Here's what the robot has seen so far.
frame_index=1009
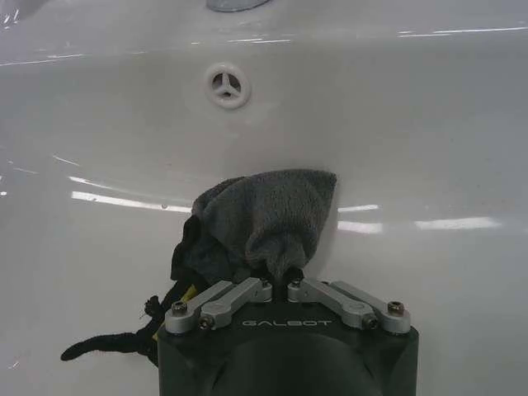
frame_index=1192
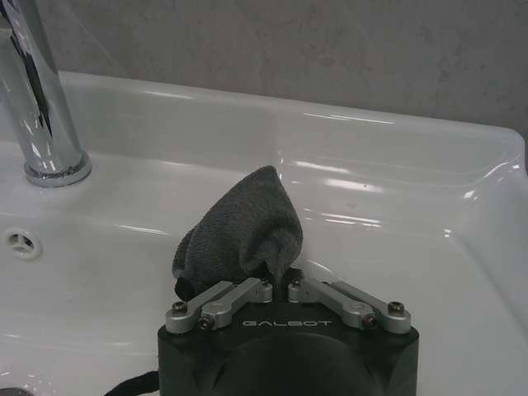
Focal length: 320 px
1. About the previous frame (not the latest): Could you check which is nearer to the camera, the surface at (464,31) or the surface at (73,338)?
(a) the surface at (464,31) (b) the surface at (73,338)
(a) the surface at (464,31)
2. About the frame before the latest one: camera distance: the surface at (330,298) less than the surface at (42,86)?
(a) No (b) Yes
(b) Yes
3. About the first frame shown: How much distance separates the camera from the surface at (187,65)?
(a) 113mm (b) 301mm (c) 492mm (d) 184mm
(d) 184mm
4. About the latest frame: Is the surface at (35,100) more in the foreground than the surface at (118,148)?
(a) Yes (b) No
(a) Yes
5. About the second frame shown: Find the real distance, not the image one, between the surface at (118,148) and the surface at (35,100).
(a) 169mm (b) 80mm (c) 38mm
(b) 80mm
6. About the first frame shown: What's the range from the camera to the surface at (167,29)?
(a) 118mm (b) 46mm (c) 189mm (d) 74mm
(c) 189mm
